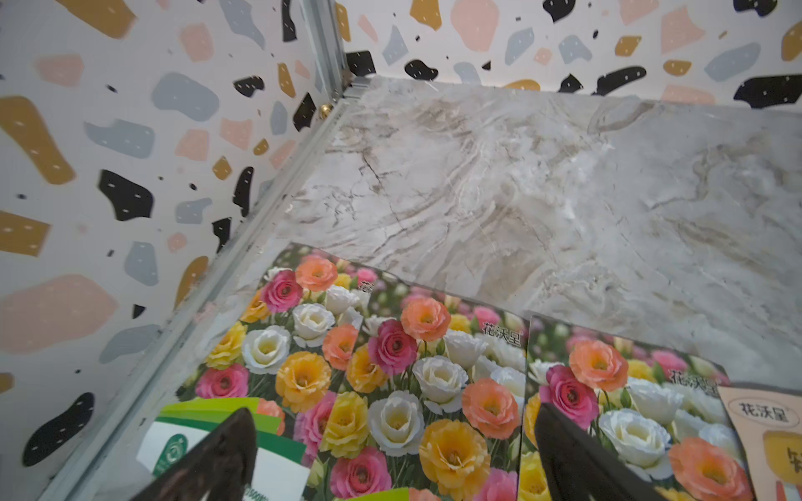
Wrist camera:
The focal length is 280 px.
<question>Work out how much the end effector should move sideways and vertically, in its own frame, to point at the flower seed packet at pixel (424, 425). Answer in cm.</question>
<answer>In the gripper frame, pointing the fingers straight at the flower seed packet at pixel (424, 425) calls for a shift of 1.8 cm to the right and 7.5 cm down.</answer>
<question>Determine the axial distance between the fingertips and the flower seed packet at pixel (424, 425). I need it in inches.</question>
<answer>Approx. 2.0 in.</answer>
